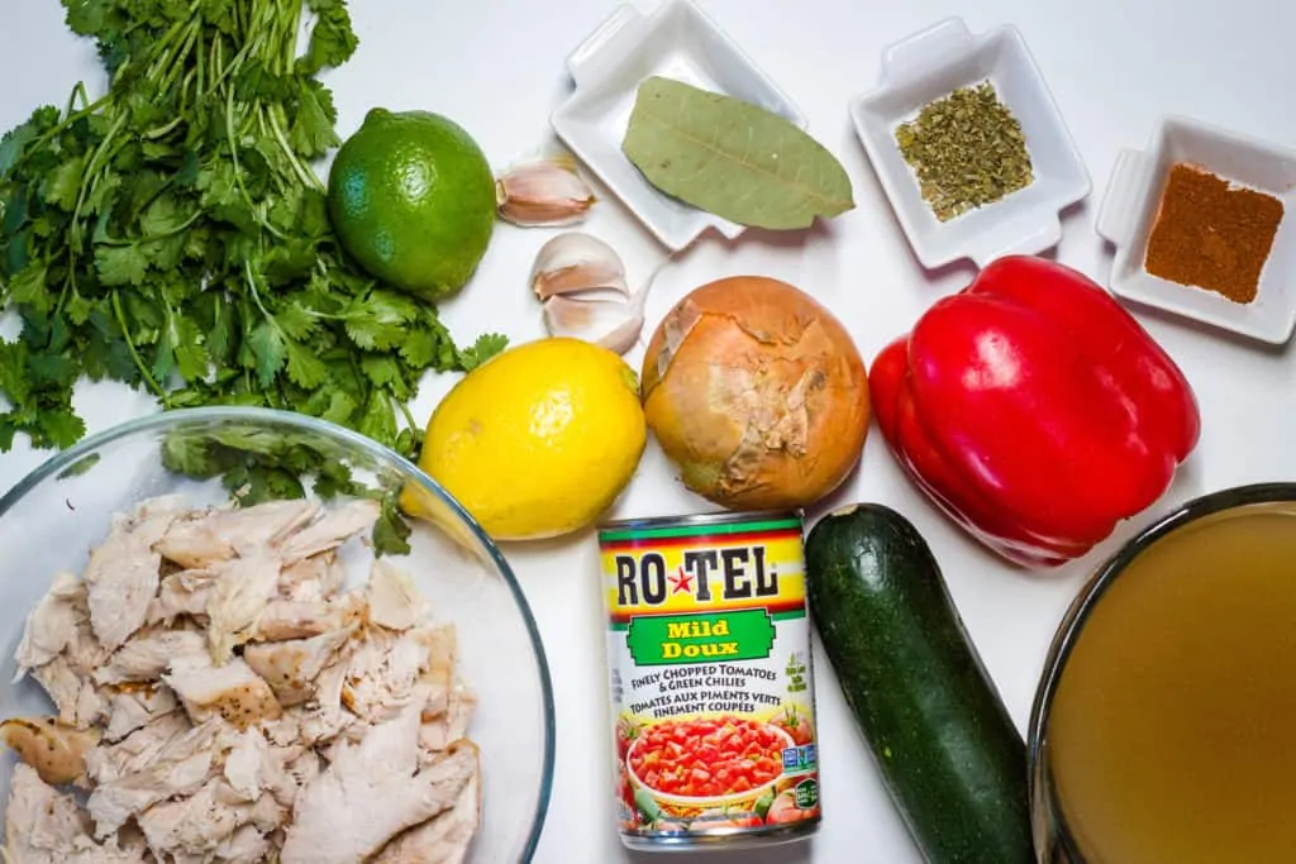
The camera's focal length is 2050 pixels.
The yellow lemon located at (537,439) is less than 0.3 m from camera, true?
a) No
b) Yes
a

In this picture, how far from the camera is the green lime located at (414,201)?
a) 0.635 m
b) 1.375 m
a

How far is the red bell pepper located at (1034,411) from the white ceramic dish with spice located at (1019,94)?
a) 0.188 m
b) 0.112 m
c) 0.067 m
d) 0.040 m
b

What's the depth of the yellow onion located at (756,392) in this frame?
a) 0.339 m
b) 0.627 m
b

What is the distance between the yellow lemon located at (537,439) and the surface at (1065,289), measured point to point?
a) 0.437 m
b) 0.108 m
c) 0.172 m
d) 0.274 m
c

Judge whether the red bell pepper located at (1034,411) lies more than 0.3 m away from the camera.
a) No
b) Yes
b

